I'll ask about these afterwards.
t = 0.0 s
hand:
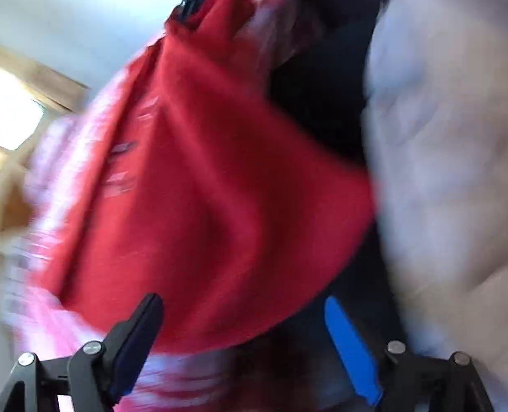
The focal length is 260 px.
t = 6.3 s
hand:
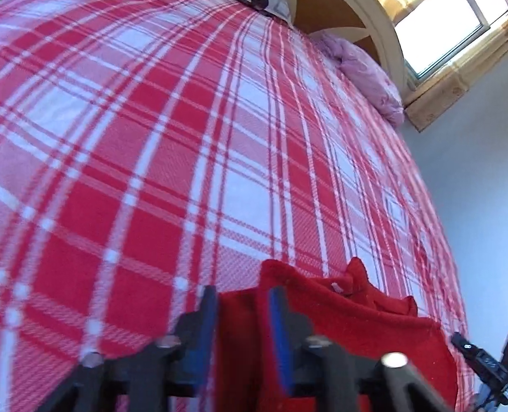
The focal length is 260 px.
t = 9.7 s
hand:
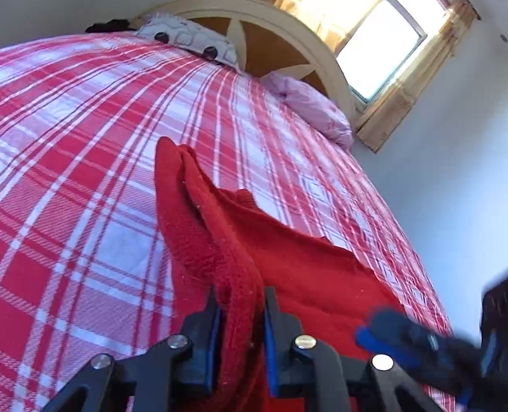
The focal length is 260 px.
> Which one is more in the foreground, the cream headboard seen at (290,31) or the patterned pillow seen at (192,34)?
The patterned pillow.
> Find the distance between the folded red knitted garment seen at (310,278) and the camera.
0.26 metres.
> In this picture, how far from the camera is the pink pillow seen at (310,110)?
1.20 metres.
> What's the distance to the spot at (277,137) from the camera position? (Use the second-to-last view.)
0.26 metres.
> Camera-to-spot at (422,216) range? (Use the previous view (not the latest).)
0.54 metres.
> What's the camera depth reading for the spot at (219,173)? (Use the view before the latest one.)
0.19 metres.
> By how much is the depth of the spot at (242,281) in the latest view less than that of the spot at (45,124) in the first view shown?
1.22 metres.
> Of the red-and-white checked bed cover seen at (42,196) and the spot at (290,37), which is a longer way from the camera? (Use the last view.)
The spot at (290,37).
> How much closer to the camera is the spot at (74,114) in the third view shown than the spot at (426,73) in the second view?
1.02 metres.
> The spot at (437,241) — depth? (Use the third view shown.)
1.19 metres.
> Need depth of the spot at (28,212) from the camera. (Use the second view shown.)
0.09 metres.
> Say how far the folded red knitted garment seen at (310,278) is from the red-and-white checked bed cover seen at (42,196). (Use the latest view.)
0.27 metres.
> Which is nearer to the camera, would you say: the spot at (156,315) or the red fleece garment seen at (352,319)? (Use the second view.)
The spot at (156,315).
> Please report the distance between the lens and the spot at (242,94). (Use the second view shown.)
0.27 metres.
